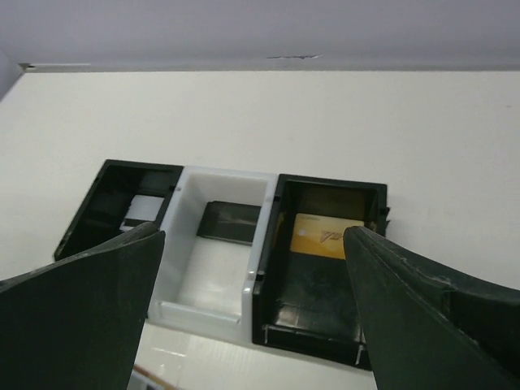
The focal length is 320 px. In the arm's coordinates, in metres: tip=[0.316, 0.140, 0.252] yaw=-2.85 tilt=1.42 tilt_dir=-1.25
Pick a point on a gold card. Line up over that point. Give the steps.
Gold card: pixel (317, 233)
Spot straight below the gripper: (295, 321)
Gap right in the image ≈ 0.033 m
Gap up in the image ≈ 0.104 m
Image right, in the arm's axes = (cos(yaw), sin(yaw)) = (cos(-2.85), sin(-2.85)) = (-0.958, -0.287)
Image up, in the arm's axes = (-sin(yaw), cos(yaw)) = (0.287, -0.958)
Move = gap right × image right + gap up × image up = 0.033 × (-0.958, -0.287) + 0.104 × (0.287, -0.958) = (-0.002, -0.109) m
New position = tip + move = (0.316, 0.140) + (-0.002, -0.109) = (0.314, 0.031) m
Length of the move = √((-0.002)² + (-0.109)²) = 0.109 m
Lined up already (within 0.02 m)? 0.109 ≥ 0.02, so no
